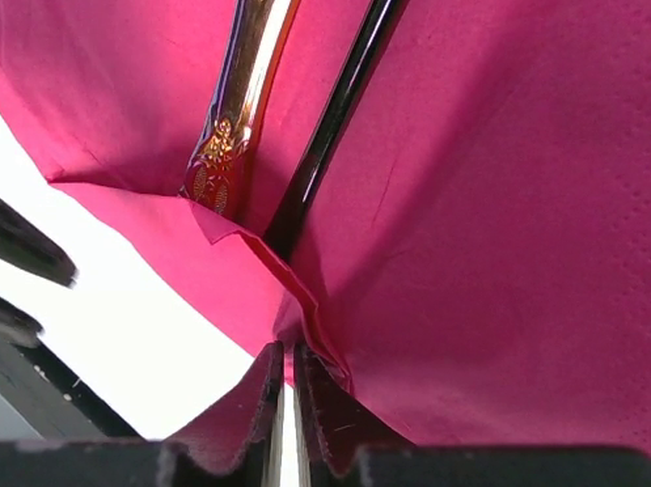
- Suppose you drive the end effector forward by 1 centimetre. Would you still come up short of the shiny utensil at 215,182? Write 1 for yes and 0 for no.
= 1
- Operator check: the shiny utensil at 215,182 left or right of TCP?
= left
